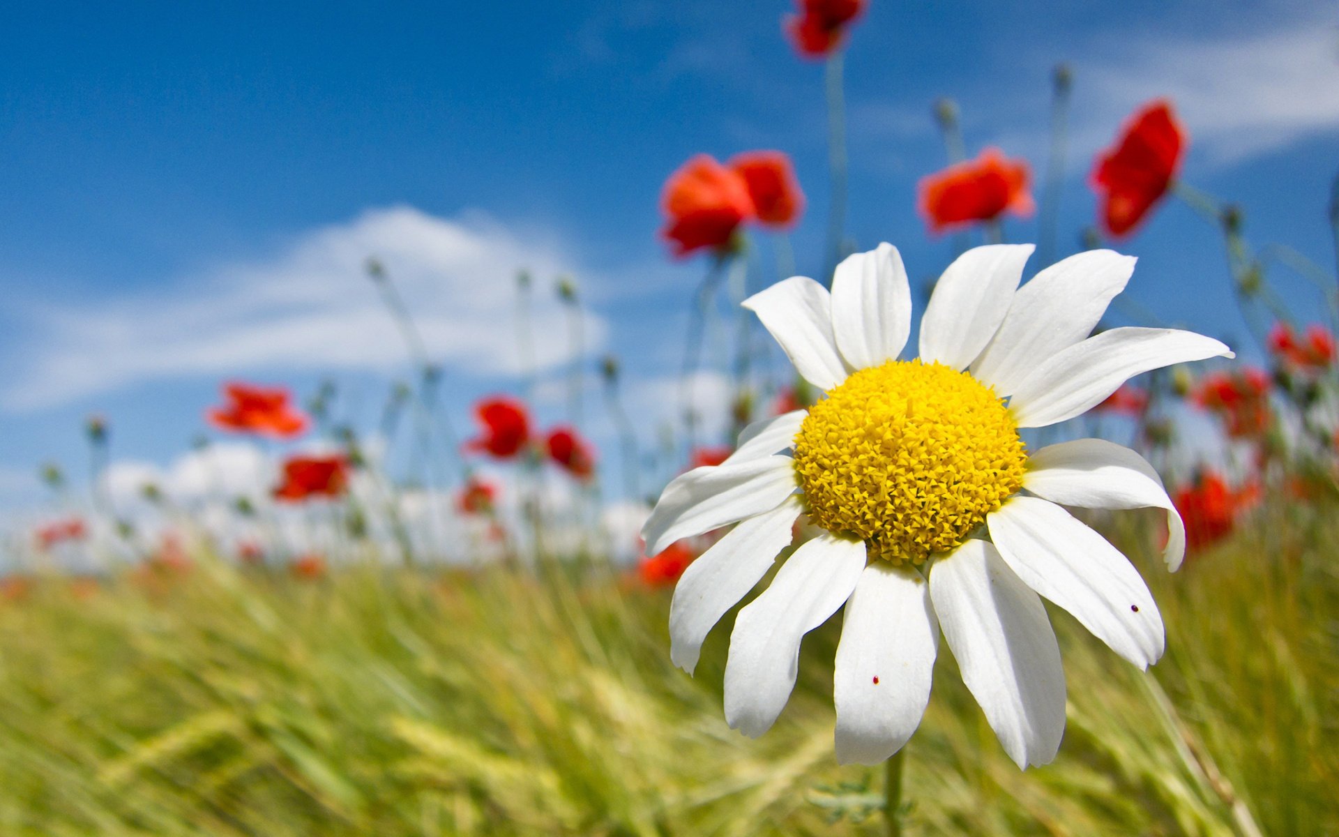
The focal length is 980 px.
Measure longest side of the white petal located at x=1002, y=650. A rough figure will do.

About 15 millimeters, I think.

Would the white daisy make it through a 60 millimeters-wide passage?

yes

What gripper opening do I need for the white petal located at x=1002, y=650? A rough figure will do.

6 millimeters, roughly.

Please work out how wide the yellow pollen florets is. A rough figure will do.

It measures about 17 millimeters.

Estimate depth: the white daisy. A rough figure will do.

Depth: 70 millimeters.

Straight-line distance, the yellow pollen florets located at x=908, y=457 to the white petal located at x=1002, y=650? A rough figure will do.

It comes to 15 millimeters.

